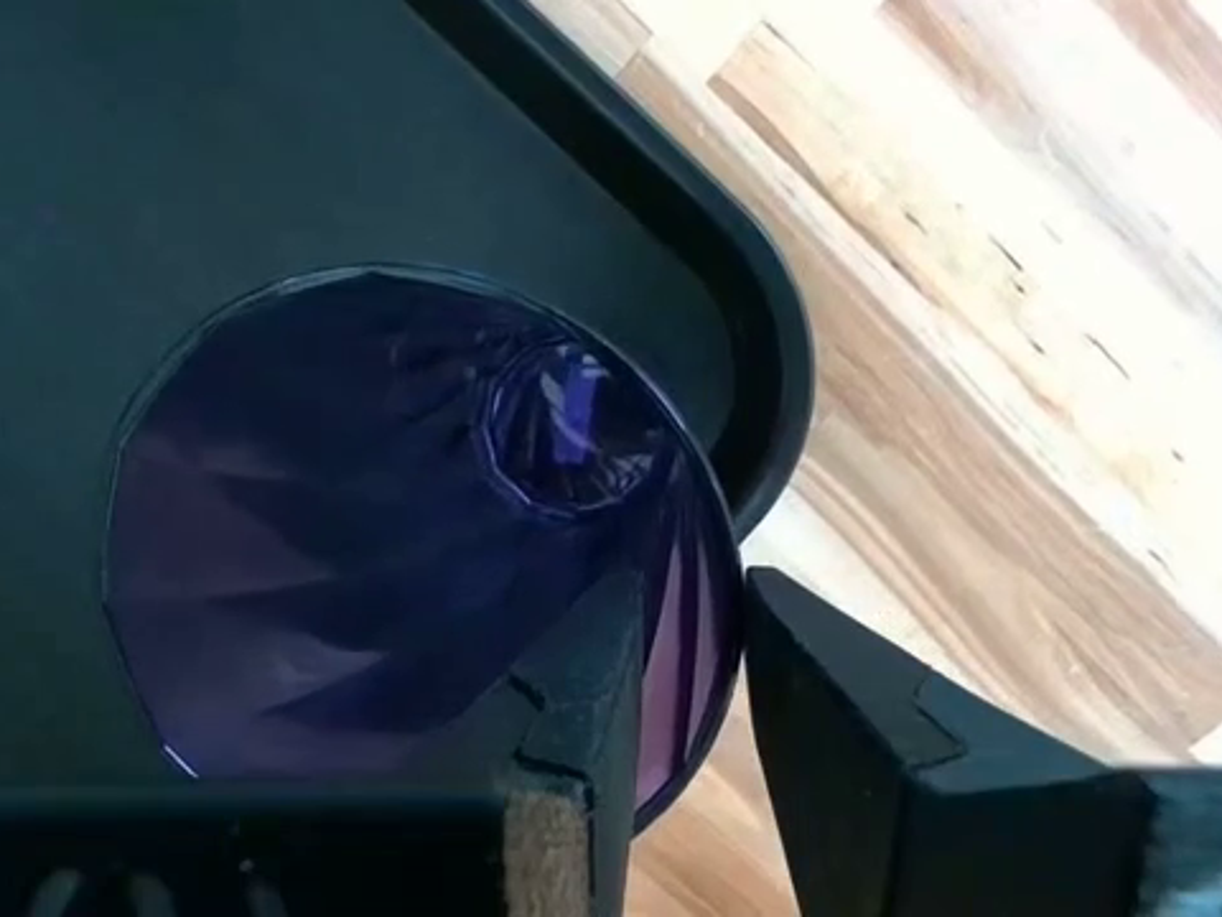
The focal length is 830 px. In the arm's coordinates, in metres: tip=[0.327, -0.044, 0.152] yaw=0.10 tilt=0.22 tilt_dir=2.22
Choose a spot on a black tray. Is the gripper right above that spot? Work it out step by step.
Black tray: at (82, 164)
Spot straight below the gripper: (714, 436)
Gap right in the image ≈ -0.204 m
Gap up in the image ≈ 0.085 m
Image right, in the arm's axes = (cos(yaw), sin(yaw)) = (cos(0.10), sin(0.10)) = (0.995, 0.100)
Image up, in the arm's axes = (-sin(yaw), cos(yaw)) = (-0.100, 0.995)
Move = gap right * image right + gap up * image up = -0.204 * (0.995, 0.100) + 0.085 * (-0.100, 0.995) = (-0.211, 0.064) m
Target = tip + move = (0.327, -0.044) + (-0.211, 0.064) = (0.116, 0.020) m
Length of the move = sqrt((-0.211)^2 + 0.064^2) = 0.220 m
Lined up (within 0.02 m)? 0.220 >= 0.02, so no
